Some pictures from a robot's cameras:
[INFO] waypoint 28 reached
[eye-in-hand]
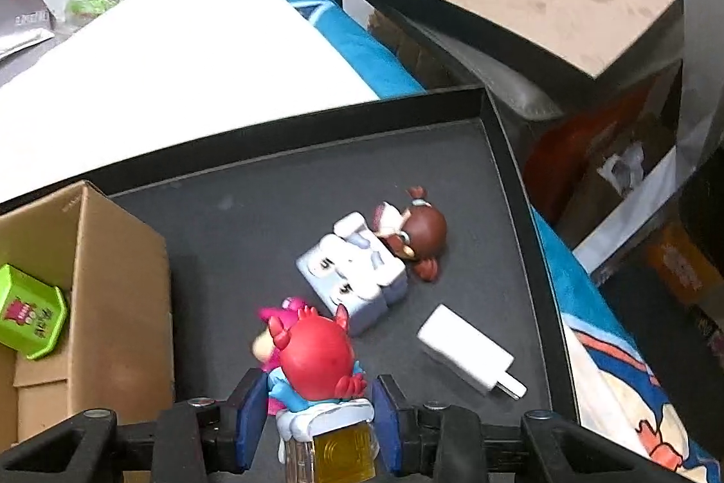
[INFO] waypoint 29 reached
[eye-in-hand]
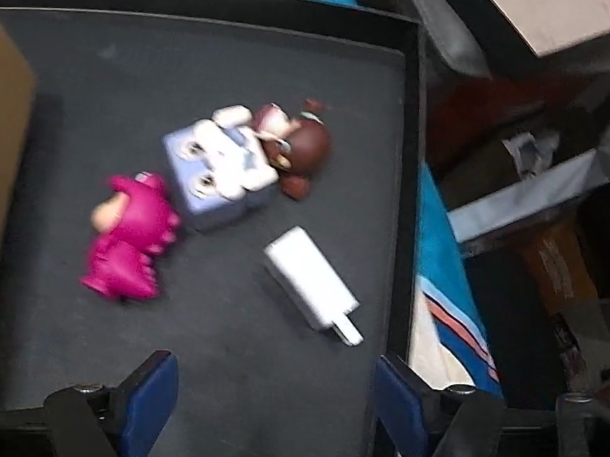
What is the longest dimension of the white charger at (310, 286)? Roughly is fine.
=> 0.07 m
